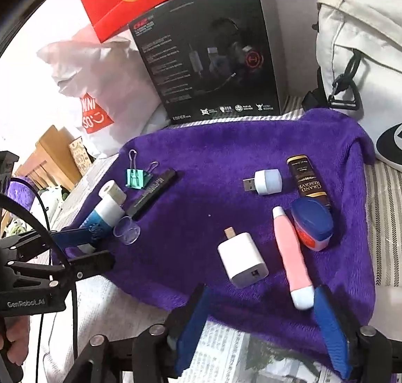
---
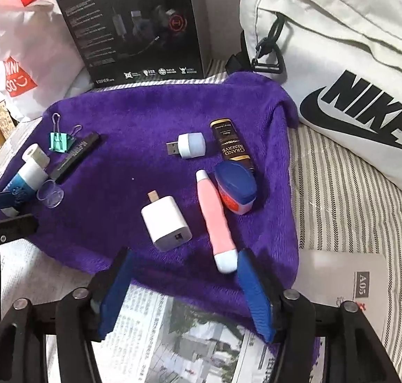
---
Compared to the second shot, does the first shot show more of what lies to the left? Yes.
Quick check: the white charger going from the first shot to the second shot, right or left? Left.
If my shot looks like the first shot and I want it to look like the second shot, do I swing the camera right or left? Right.
